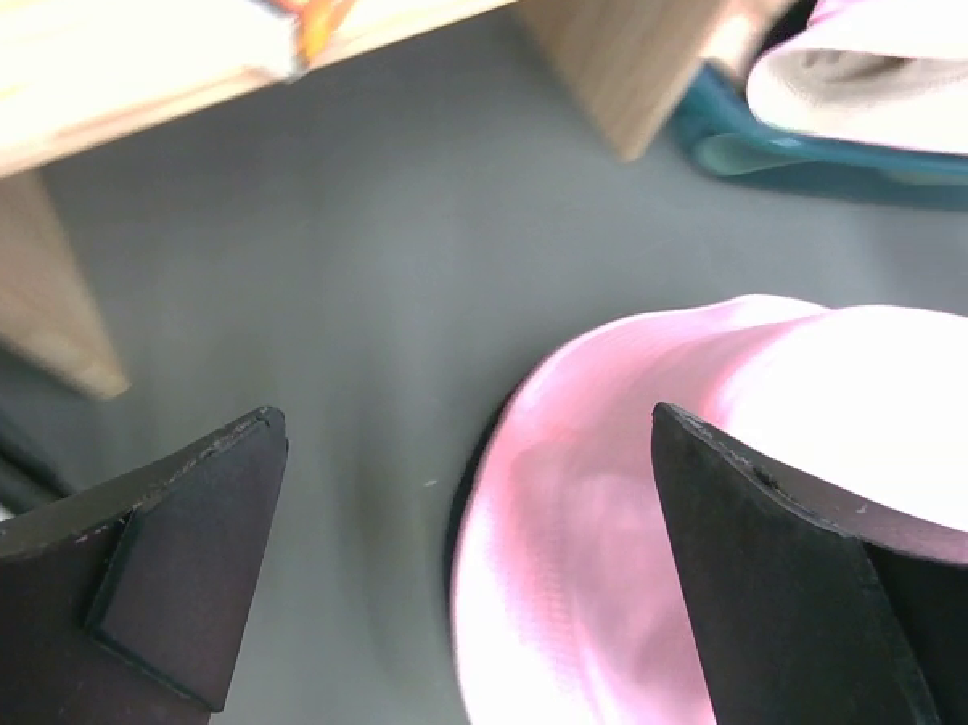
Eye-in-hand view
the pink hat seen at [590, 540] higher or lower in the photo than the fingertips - Lower
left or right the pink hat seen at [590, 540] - Right
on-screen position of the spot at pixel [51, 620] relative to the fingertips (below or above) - Below
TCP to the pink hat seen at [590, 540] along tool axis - 1.3 centimetres
